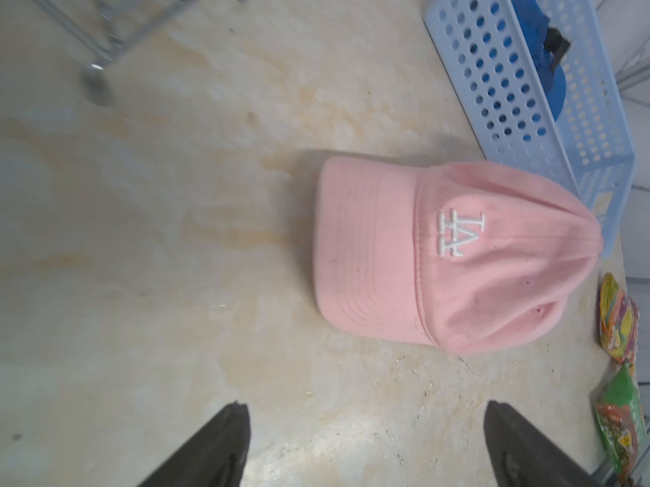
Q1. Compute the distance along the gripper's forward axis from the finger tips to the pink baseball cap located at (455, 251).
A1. Approximately 108 millimetres

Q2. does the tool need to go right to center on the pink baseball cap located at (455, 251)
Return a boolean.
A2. True

